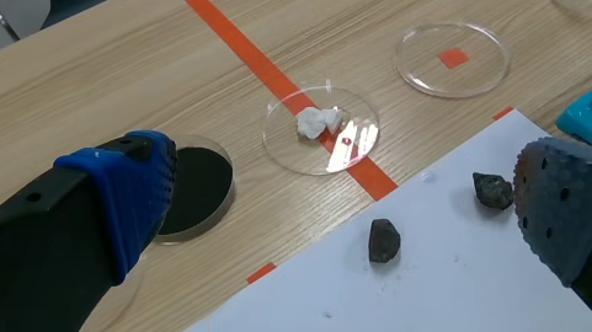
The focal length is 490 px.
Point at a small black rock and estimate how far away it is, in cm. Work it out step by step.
Location: (383, 235)
Endpoints: (384, 219), (384, 262)
Size in pixels = 262 − 219 = 43 px
Physical size ≈ 2.6 cm
Depth = focal length × physical size / size in pixels = 490 × 2.6 / 43 = 29.6 cm
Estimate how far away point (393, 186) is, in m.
0.34
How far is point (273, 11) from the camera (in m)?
0.48
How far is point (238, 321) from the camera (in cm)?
29.4
